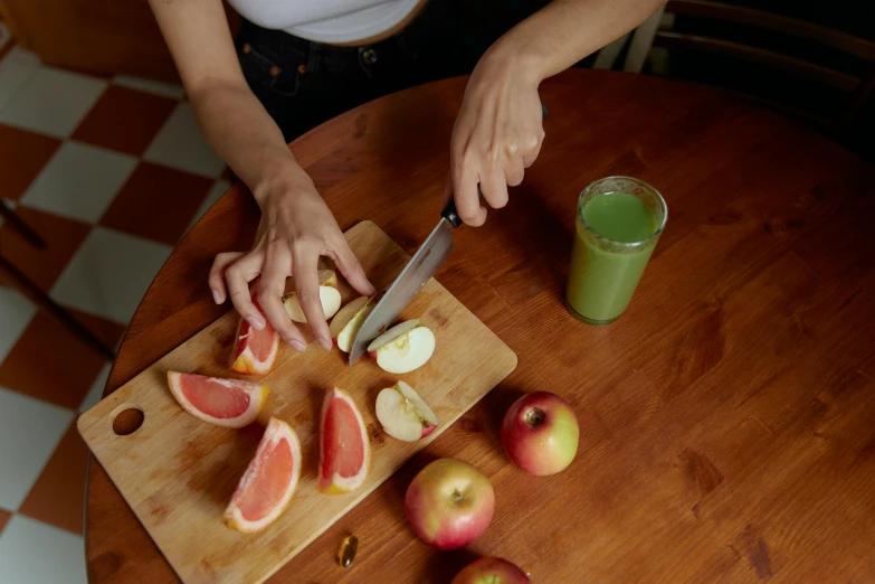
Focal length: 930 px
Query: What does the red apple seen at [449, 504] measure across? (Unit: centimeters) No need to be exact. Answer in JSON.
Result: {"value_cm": 7}
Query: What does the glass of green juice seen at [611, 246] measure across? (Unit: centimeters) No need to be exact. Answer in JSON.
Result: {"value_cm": 7}
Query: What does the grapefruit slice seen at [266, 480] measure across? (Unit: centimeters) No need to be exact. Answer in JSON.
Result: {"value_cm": 4}
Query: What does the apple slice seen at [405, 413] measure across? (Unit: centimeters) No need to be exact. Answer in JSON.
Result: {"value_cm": 4}
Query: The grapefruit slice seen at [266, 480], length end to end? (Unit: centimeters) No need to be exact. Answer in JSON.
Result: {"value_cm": 9}
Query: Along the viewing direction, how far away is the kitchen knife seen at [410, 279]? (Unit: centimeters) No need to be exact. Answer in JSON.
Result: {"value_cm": 84}
